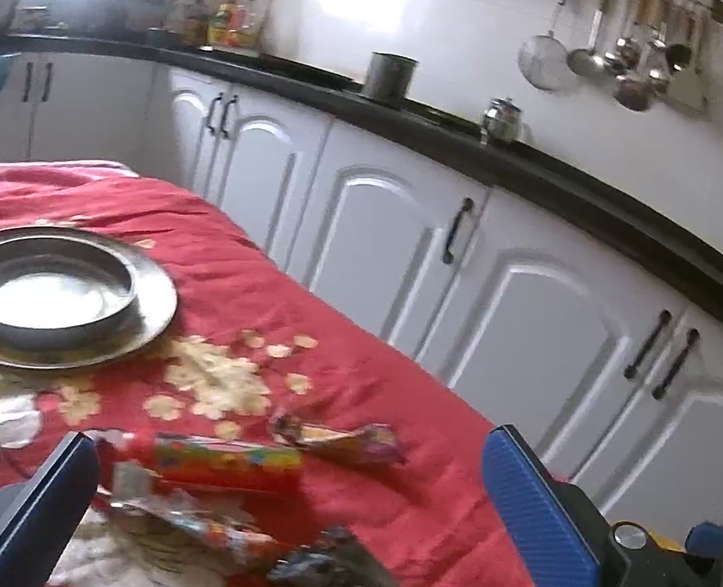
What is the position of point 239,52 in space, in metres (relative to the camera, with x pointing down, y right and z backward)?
(-0.704, -0.328, -1.211)

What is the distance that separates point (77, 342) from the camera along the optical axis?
25.2 cm

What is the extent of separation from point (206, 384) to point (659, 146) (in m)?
1.25

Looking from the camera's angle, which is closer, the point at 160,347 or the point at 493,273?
the point at 160,347

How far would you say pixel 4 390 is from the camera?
199mm

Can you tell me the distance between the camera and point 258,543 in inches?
7.23

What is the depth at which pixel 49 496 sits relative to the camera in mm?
72

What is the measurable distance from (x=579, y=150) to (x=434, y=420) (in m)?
1.12

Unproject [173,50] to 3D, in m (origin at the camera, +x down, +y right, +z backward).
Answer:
(-0.811, -0.583, -1.315)

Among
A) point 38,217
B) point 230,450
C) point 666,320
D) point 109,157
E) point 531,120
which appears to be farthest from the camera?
point 109,157

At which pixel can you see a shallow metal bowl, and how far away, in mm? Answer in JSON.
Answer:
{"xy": [47, 294], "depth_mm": 295}

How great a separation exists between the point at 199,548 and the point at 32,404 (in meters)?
0.12

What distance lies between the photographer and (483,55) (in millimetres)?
1280

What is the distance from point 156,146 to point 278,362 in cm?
137.3

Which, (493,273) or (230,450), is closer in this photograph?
(230,450)

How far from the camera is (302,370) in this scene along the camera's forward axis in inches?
12.99

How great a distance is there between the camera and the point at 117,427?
22.3 centimetres

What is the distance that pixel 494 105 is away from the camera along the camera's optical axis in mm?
1142
